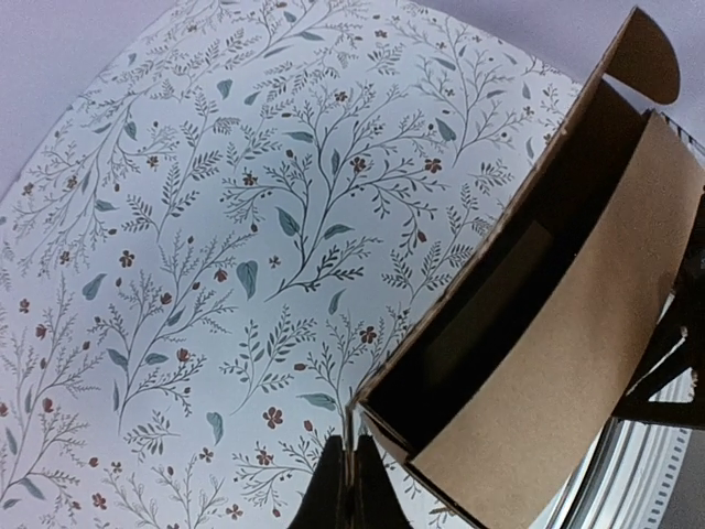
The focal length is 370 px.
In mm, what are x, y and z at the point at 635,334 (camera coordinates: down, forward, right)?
(34, 132, 127)

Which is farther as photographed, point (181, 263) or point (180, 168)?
point (180, 168)

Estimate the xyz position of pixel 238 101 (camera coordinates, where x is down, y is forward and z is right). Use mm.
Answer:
(-172, 376, -122)

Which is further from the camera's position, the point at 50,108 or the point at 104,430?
the point at 50,108

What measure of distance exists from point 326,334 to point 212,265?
119 mm

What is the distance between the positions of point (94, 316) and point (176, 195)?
5.65 inches

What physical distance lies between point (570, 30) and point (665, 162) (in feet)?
1.293

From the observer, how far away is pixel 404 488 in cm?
6.8

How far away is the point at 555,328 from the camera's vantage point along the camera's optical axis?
0.130 metres

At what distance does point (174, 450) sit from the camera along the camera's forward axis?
0.880ft

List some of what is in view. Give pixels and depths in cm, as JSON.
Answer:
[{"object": "white cloth", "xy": [220, 220], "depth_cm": 33.3}]

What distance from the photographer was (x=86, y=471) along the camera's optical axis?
25.1 cm

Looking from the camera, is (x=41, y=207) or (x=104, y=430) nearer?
(x=104, y=430)

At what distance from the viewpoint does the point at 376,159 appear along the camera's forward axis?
1.186 feet

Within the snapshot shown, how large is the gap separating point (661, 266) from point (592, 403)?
0.080m

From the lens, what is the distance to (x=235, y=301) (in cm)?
31.1

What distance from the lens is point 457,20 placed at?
44.6 centimetres

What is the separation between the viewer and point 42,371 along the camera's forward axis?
27.5 centimetres
